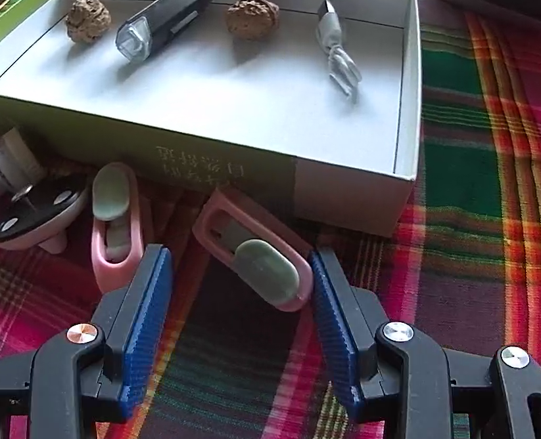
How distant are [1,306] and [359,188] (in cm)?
14.2

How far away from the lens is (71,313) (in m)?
0.134

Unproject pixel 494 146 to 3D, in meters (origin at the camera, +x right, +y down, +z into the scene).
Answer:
(0.107, -0.030, 0.169)

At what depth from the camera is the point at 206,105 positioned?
0.185 meters

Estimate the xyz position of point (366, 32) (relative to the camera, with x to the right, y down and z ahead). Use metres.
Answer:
(0.058, -0.106, 0.212)

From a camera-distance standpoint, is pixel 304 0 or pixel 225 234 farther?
pixel 304 0

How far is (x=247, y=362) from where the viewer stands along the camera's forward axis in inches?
5.01

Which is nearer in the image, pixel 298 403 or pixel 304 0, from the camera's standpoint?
pixel 298 403

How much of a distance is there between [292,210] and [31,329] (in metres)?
0.109

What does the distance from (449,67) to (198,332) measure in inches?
7.38

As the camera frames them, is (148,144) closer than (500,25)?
Yes

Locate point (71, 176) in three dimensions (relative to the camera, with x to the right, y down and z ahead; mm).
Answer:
(-81, -16, 150)

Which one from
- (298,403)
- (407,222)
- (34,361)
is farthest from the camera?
(407,222)

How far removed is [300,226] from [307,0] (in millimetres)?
148

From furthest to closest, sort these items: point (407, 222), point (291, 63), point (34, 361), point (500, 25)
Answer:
1. point (500, 25)
2. point (291, 63)
3. point (407, 222)
4. point (34, 361)

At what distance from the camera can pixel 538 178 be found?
0.160 metres

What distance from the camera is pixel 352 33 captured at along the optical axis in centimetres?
21.2

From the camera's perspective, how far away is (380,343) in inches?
3.26

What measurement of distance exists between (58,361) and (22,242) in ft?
0.254

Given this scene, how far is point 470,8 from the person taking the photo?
227 mm

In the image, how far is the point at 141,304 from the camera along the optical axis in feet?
0.303

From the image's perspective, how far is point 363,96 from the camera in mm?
185

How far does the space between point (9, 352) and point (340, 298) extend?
0.397 ft
